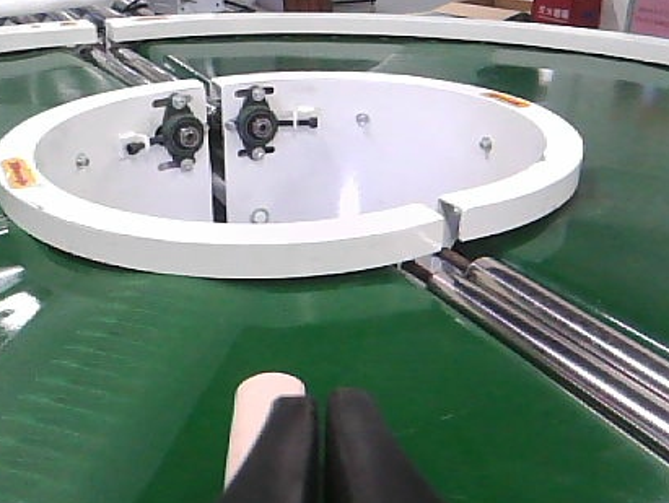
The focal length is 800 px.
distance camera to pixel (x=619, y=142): 1042 mm.
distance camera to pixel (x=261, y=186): 1193 mm.
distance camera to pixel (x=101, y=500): 433 mm.
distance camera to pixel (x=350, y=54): 1533 mm.
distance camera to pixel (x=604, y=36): 1543 mm.
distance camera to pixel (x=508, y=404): 516 mm.
